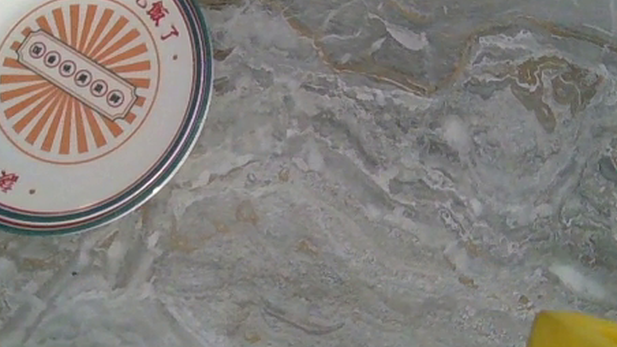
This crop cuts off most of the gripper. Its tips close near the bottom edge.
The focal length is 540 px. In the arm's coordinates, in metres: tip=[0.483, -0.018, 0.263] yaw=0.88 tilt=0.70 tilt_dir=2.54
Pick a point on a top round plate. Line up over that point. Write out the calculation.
Top round plate: at (60, 64)
Spot straight below the gripper: (290, 299)
Offset right in the image ≈ -0.144 m
Offset up in the image ≈ 0.144 m
Image right, in the arm's axes = (cos(yaw), sin(yaw)) = (cos(0.88), sin(0.88)) = (0.637, 0.771)
Image up, in the arm's axes = (-sin(yaw), cos(yaw)) = (-0.771, 0.637)
Move = offset right * image right + offset up * image up = -0.144 * (0.637, 0.771) + 0.144 * (-0.771, 0.637) = (-0.203, -0.019) m
Target = tip + move = (0.483, -0.018) + (-0.203, -0.019) = (0.280, -0.037) m
Distance to move = sqrt((-0.203)^2 + (-0.019)^2) = 0.204 m
Lined up already (within 0.02 m)? 0.204 >= 0.02, so no
